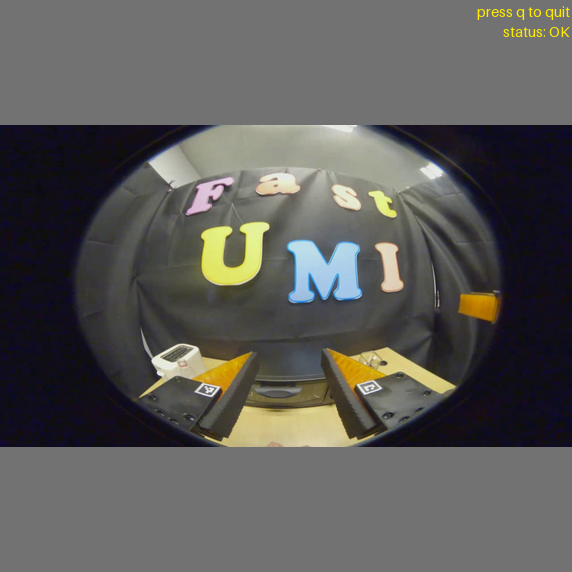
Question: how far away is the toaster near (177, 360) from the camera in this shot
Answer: I'd estimate 32.5cm.

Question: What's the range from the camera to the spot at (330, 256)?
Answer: About 65.0cm from the camera.

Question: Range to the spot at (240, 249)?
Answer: Roughly 63.9cm.

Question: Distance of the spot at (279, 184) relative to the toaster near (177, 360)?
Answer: approx 110.8cm

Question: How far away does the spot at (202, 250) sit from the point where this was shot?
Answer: Maybe 60.6cm.

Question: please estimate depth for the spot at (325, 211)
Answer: 65.2cm, roughly.

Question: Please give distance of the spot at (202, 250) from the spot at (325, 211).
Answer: Around 68.8cm, point to point.

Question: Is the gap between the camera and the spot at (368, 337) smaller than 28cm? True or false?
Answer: false

